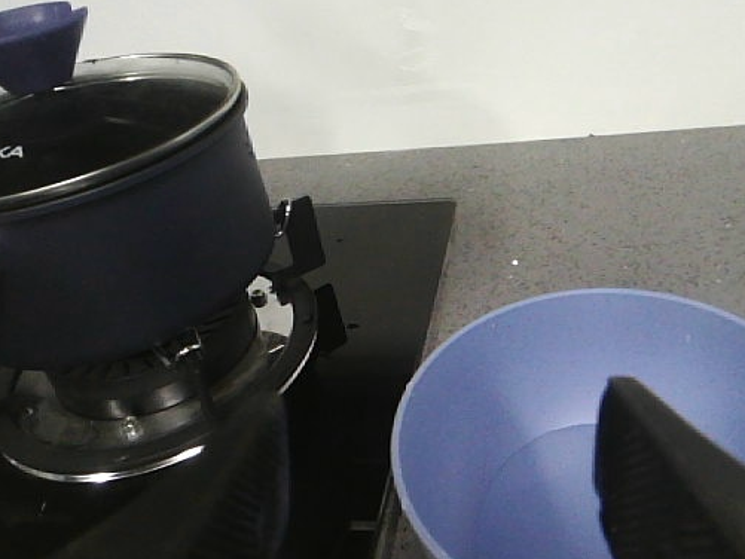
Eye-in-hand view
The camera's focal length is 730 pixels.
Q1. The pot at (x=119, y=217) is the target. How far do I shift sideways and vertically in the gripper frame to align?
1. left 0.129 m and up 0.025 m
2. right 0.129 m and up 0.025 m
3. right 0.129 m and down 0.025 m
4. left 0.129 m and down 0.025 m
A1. 4. left 0.129 m and down 0.025 m

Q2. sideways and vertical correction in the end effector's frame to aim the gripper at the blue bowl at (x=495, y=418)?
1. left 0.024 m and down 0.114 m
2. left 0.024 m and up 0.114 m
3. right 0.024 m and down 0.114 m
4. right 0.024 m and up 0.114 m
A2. 3. right 0.024 m and down 0.114 m

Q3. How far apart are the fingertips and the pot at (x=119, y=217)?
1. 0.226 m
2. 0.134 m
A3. 1. 0.226 m

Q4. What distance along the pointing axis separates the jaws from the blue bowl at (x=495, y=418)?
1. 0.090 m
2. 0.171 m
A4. 2. 0.171 m

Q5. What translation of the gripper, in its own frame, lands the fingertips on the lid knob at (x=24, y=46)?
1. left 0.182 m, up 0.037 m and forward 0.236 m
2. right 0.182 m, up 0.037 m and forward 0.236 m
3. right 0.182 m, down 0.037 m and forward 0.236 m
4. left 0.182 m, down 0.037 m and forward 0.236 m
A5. 1. left 0.182 m, up 0.037 m and forward 0.236 m

